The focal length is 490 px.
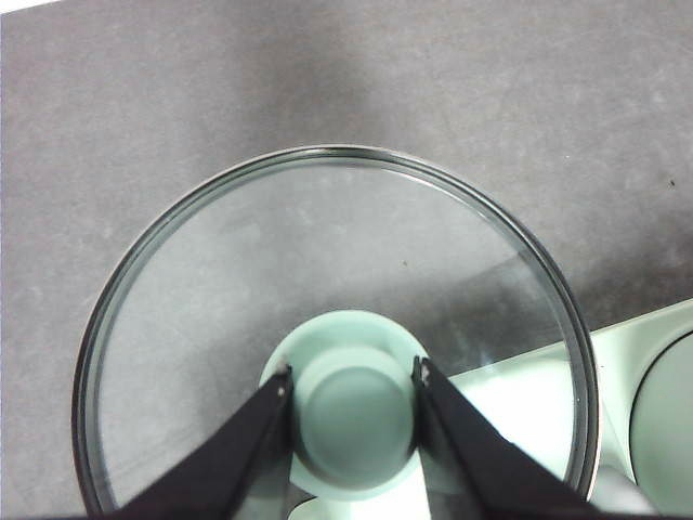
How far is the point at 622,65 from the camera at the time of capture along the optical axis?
412 millimetres

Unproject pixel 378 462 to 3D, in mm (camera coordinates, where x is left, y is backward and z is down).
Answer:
(-5, -101, 41)

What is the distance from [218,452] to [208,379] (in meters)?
0.289

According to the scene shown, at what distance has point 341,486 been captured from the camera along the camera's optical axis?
0.331 ft

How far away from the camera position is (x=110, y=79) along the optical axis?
394 mm

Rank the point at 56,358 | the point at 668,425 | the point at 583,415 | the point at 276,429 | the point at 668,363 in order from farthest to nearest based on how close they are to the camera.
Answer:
the point at 56,358
the point at 668,363
the point at 668,425
the point at 583,415
the point at 276,429

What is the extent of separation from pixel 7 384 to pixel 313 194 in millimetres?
255

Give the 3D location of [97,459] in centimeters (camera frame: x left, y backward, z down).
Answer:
(7.3, -14.0, 5.7)

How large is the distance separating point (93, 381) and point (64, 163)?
0.303m

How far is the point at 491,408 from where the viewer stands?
9.84 inches

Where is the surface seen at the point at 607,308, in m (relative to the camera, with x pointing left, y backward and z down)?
(-0.190, -0.371, 0.036)

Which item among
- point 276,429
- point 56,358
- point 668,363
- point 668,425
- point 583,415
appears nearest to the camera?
point 276,429

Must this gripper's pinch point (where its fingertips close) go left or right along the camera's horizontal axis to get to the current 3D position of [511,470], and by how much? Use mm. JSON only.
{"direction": "right", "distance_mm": 23}

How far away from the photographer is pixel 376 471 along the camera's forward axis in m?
0.101

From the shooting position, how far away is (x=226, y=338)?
35.9 cm

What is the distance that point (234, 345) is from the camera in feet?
1.176

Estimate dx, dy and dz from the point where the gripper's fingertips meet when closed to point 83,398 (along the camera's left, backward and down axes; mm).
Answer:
(77, -15, 9)

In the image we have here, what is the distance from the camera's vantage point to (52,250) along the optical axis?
1.202 ft

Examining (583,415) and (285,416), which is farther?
(583,415)

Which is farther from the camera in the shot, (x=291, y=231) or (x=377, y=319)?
(x=291, y=231)

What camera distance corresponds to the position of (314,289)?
0.357m

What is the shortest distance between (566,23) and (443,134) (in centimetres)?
15.0

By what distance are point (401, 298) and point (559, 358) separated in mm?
125

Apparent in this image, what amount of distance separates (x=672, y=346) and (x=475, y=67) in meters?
0.255

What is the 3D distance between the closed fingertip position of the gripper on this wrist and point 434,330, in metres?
0.237

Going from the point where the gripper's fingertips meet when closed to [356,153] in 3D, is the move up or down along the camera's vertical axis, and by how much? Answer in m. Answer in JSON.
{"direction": "up", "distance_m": 0.063}
